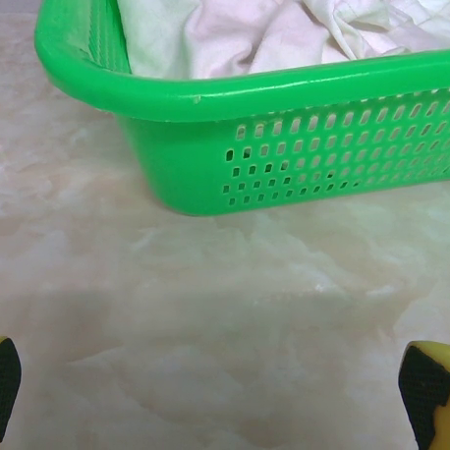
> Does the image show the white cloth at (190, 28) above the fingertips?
Yes.
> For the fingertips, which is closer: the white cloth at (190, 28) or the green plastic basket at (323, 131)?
The green plastic basket.
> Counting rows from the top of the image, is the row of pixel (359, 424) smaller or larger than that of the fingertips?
Larger.
